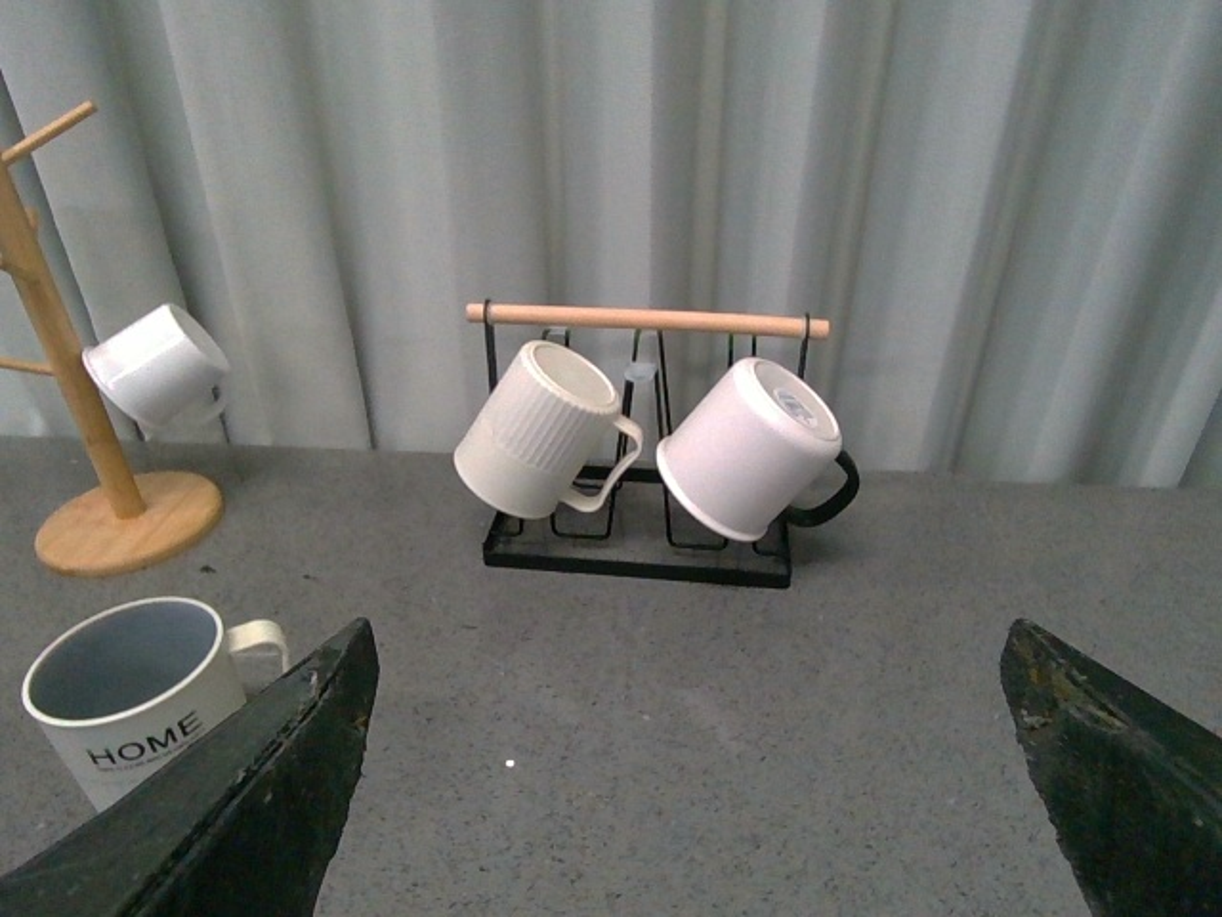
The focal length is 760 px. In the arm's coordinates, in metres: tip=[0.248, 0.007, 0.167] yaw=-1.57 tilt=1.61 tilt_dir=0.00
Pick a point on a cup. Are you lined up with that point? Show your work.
Cup: at (134, 719)
Where the gripper would land if lowered vertically: below the picture
Gap right in the picture ≈ -0.218 m
Gap up in the picture ≈ 0.157 m
Picture right, in the arm's axes = (cos(yaw), sin(yaw)) = (cos(-1.57), sin(-1.57)) = (0.001, -1.000)
Picture up, in the arm's axes = (-sin(yaw), cos(yaw)) = (1.000, 0.001)
Move = gap right × picture right + gap up × picture up = -0.218 × (0.001, -1.000) + 0.157 × (1.000, 0.001) = (0.157, 0.218) m
Goal = tip + move = (0.248, 0.007) + (0.157, 0.218) = (0.405, 0.225) m
Distance to move = √(0.157² + 0.218²) = 0.269 m
Lined up (within 0.02 m)? 0.269 ≥ 0.02, so no
